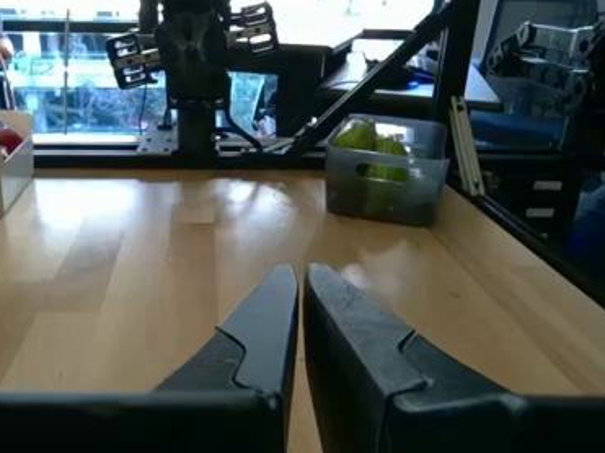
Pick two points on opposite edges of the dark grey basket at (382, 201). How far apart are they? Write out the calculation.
True span ~ 13.0 cm
Edges: (327, 163), (446, 176)
Apparent span = sqrt((446 - 327)**2 + (176 - 163)**2) = 120 px
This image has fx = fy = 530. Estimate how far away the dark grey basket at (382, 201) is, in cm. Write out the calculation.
Distance from the camera = focal length * true span / apparent span = 530 * 13.0 / 120 = 57.4 cm
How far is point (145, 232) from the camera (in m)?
0.57
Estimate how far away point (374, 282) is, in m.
0.48
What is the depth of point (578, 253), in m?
0.60
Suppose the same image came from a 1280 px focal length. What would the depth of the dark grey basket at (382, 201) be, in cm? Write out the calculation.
Distance from the camera = focal length * true span / apparent span = 1280 * 13.0 / 120 = 138.7 cm
